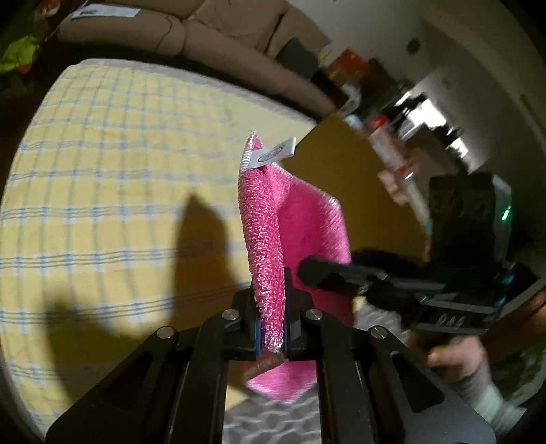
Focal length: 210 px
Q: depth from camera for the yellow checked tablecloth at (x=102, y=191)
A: About 159 millimetres.
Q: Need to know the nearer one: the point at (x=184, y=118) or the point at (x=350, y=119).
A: The point at (x=184, y=118) is closer to the camera.
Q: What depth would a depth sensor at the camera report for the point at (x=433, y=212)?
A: 138 millimetres, roughly.
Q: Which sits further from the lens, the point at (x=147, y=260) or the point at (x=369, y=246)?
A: Looks like the point at (x=369, y=246).
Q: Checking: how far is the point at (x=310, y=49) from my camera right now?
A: 1258 millimetres, roughly.
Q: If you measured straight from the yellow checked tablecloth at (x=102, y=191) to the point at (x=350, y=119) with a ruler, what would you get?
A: It's about 889 millimetres.
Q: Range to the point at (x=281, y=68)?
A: About 1089 millimetres.
